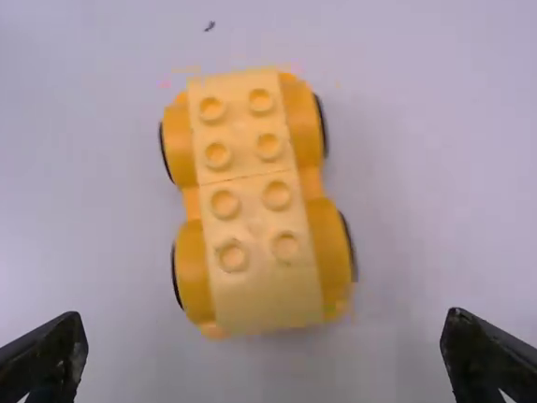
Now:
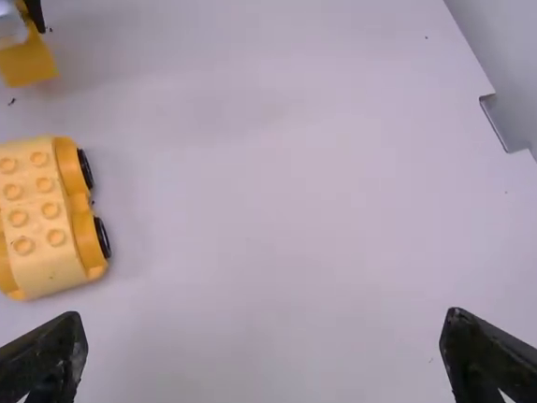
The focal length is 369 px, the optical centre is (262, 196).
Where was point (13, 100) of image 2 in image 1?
[212, 24]
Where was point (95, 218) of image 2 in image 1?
[338, 212]
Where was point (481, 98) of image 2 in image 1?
out of view
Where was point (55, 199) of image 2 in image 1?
[286, 175]
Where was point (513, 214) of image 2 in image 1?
out of view
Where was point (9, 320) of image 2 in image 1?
[195, 355]
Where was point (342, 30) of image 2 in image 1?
out of view
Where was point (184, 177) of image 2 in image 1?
[469, 150]
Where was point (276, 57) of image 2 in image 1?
out of view
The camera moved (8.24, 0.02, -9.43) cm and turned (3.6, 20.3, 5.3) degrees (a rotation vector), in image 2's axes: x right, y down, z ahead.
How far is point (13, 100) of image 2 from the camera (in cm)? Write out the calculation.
Same point in image 1: (212, 24)
Lens distortion: small
Without the rotation = (212, 24) rotated by (-3.6, -20.3, -5.3) degrees = (52, 44)
Disparity in y = 44 − 100 = -56 px
Pixels from centre = 44 − 196 = -152 px
Depth = (focal length × move down − pixels from centre × move ahead) ÷ disparity = (369 × 0.02 − (-152) × (-9.43)) ÷ (-56) = (7.38 − 1433.36) ÷ (-56) = -1425.98 ÷ (-56) = 25.5 cm
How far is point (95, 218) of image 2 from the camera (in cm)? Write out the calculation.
Same point in image 1: (338, 212)
Lens distortion: small
Without the rotation = (338, 212) rotated by (-3.6, -20.3, -5.3) degrees = (208, 234)
Disparity in x = 208 − 95 = 113 px
Pixels from centre = 208 − 262 = -54 px
Depth = (focal length × move right − pixels from centre × move ahead) ÷ disparity = (369 × 8.24 − (-54) × (-9.43)) ÷ 113 = (3040.56 − 509.22) ÷ 113 = 2531.34 ÷ 113 = 22.4 cm
